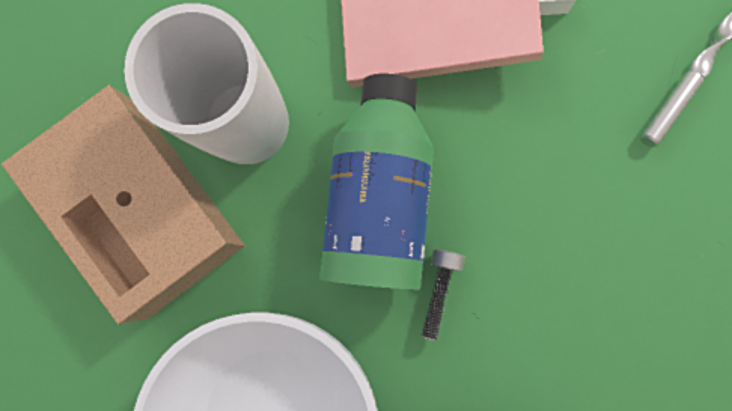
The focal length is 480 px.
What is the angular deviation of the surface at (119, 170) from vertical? 90°
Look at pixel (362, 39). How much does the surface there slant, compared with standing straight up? 79°
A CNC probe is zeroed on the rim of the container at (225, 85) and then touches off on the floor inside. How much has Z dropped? 2.9 inches
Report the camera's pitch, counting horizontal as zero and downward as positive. 82°
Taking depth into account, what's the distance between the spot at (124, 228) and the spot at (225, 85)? 3.9 inches
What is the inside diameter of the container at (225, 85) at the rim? 2.0 inches
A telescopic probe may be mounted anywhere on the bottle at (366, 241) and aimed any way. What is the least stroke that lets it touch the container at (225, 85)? 1.2 inches
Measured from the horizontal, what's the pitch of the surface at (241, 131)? 89°
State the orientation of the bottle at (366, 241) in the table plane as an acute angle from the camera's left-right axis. 84°
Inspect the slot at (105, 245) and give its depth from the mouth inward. 0.8 inches
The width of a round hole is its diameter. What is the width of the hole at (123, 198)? 0.3 inches
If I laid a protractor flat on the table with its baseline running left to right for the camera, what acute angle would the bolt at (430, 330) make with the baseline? 76°
